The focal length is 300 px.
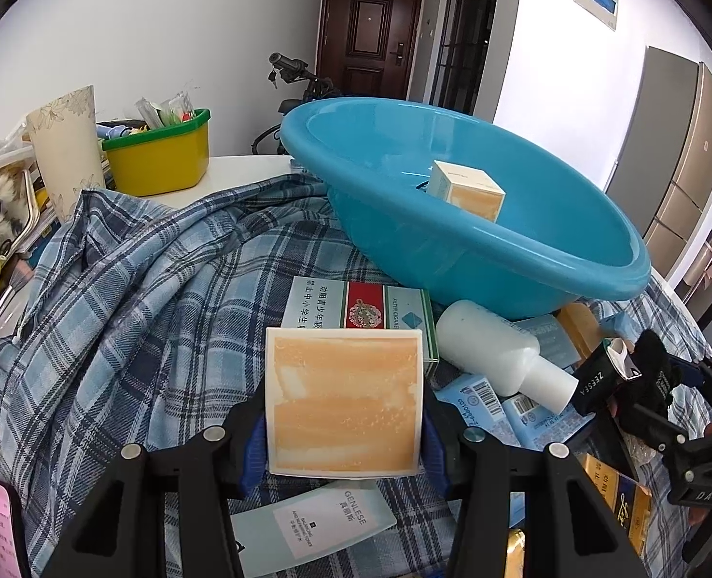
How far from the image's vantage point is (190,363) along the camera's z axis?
0.149 m

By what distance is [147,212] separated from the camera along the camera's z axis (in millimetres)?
228

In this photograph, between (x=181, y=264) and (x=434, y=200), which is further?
(x=181, y=264)

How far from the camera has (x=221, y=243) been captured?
203 mm

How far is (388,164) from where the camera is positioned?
346 millimetres

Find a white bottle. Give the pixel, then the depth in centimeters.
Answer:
(489, 346), 14.4 centimeters

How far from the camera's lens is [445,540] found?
0.099m

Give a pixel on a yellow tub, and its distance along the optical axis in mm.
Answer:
(156, 163), 267 mm

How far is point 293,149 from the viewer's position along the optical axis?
0.156 metres

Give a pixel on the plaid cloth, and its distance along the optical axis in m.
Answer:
(127, 312), 0.131 m

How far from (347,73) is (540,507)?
4234 millimetres

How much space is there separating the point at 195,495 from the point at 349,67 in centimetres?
422.2

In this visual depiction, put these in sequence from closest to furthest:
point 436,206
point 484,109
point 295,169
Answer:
point 436,206
point 295,169
point 484,109

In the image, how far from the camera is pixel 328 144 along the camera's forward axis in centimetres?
25.1

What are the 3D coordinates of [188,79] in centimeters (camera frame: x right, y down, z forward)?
(-55.8, -72.9, 70.4)

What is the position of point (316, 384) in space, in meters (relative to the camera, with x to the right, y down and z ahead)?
(-0.012, 0.029, 0.086)

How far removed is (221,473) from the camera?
2.35 inches

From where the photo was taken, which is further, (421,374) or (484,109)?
(484,109)

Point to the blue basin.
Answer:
(489, 263)

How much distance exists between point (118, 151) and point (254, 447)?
0.366m

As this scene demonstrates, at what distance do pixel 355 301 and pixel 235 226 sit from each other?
122 mm
